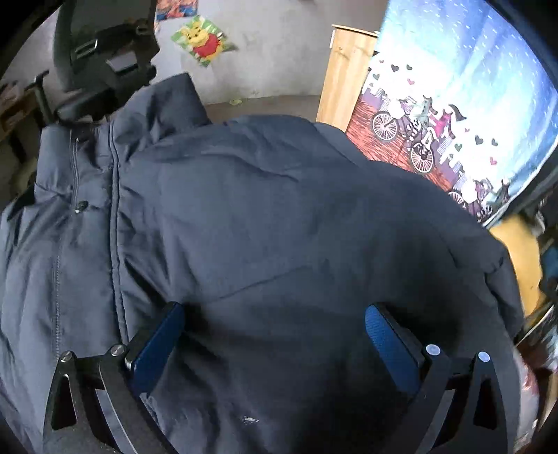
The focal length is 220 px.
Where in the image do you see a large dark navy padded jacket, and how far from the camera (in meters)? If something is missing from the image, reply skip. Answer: x=265, y=224, 0.137 m
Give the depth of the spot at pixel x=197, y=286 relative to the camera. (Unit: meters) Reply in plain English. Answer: Approximately 0.125 m.
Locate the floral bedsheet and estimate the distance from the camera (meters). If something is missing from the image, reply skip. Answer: skip
